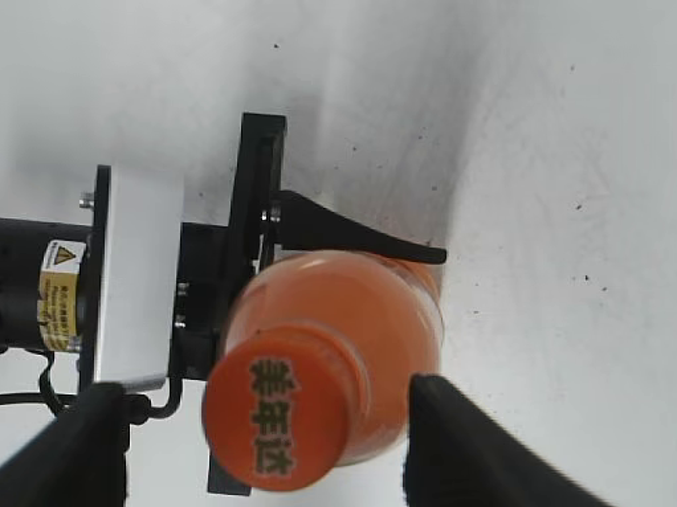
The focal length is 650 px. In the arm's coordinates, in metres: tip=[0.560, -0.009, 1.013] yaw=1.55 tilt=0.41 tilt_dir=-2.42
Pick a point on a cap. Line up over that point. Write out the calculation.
Cap: at (273, 409)
Going straight down, the gripper lands at: (267, 429)
Gap right in the image: about 0.001 m
Gap up in the image: about 0.004 m
Image right, in the arm's axes = (cos(yaw), sin(yaw)) = (cos(1.55), sin(1.55)) = (0.021, 1.000)
Image up, in the arm's axes = (-sin(yaw), cos(yaw)) = (-1.000, 0.021)
Move = gap right * image right + gap up * image up = 0.001 * (0.021, 1.000) + 0.004 * (-1.000, 0.021) = (-0.004, 0.001) m
New position = tip + move = (0.560, -0.009) + (-0.004, 0.001) = (0.556, -0.008) m
Distance to move = sqrt((-0.004)^2 + 0.001^2) = 0.004 m
Lined up before the move (within 0.02 m)? 0.004 < 0.02, so yes
